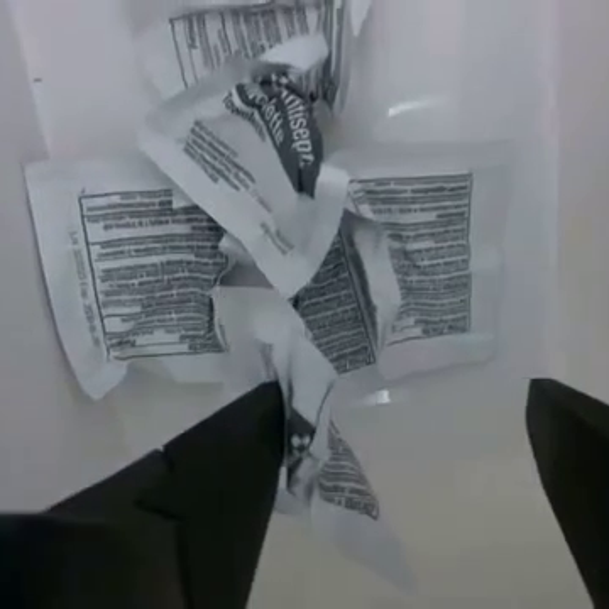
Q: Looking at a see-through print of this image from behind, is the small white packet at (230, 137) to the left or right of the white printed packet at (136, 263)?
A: left
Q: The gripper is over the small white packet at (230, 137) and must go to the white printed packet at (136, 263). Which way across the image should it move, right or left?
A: left
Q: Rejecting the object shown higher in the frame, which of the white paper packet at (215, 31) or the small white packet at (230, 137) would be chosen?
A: the small white packet
